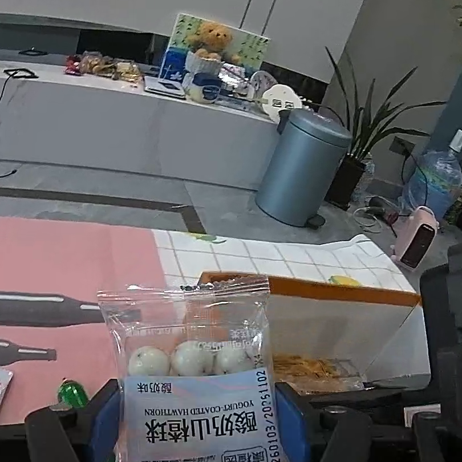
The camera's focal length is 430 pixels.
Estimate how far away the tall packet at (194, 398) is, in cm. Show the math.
Actual size ≈ 4.7 cm
Endpoints: (123, 405), (273, 392)
Size in pixels = √((273 - 123)² + (405 - 392)²) = 151 px
Distance from the camera = focal length × actual size / size in pixels = 430 × 4.7 / 151 = 13.4 cm
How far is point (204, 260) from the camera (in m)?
0.473
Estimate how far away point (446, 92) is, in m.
1.786
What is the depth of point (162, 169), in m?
1.485
